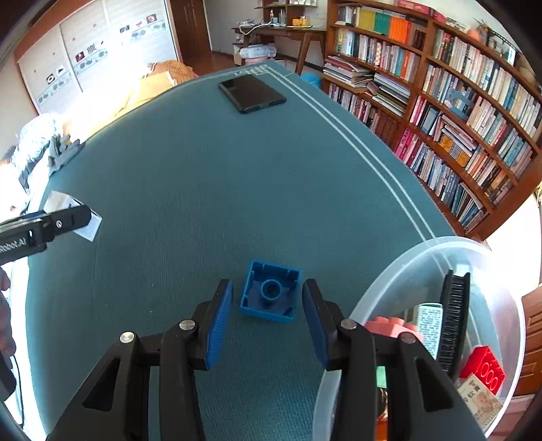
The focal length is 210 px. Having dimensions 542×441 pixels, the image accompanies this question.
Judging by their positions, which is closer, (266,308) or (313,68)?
(266,308)

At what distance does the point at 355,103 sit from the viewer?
1.29 metres

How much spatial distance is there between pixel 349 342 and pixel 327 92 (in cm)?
194.8

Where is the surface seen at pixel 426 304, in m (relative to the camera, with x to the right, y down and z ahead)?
(0.110, 0.050, 0.106)

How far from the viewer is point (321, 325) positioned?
3.07 inches

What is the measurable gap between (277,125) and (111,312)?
11.43 inches

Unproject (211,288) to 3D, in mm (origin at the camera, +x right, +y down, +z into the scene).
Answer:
(-43, 43, 153)

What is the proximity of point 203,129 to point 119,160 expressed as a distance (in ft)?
0.51

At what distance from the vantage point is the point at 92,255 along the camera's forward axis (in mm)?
180

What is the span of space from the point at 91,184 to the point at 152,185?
0.522ft

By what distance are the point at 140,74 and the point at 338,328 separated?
144.2 cm

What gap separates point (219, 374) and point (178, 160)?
0.24 m

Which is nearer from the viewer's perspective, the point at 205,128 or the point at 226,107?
the point at 205,128

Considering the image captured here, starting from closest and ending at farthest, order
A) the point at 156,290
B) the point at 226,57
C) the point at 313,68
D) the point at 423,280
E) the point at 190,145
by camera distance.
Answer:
the point at 423,280, the point at 156,290, the point at 190,145, the point at 313,68, the point at 226,57

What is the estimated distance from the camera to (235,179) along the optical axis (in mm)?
206

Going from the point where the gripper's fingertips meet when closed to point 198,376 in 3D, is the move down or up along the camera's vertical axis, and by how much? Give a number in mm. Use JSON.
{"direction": "down", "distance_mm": 67}

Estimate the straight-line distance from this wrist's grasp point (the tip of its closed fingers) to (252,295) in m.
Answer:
0.01

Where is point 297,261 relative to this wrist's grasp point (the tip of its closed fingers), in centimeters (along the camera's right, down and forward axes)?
(2.3, -1.4, 2.9)

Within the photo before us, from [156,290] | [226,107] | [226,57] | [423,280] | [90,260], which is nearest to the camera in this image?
[423,280]

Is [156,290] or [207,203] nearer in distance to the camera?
[156,290]

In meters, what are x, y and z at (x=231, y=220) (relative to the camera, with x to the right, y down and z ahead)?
(-0.031, -0.010, 0.182)

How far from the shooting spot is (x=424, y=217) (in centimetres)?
16.6

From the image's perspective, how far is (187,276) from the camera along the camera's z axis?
0.522 ft

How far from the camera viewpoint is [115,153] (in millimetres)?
278

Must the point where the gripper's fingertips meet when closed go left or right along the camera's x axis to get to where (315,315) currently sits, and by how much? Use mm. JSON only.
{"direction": "right", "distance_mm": 21}

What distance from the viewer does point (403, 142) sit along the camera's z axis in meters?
1.09

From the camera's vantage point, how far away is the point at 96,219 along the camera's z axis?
13.7 cm
